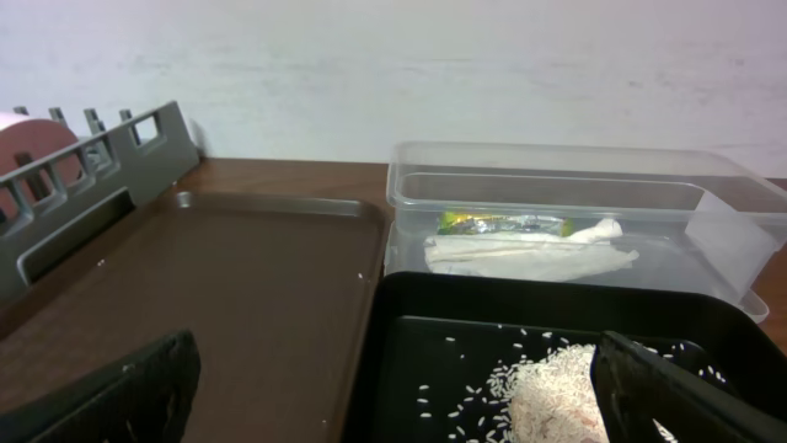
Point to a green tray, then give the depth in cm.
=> The camera can't see the green tray from here.
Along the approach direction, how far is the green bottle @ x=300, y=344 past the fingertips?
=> I don't see any green bottle in this image.
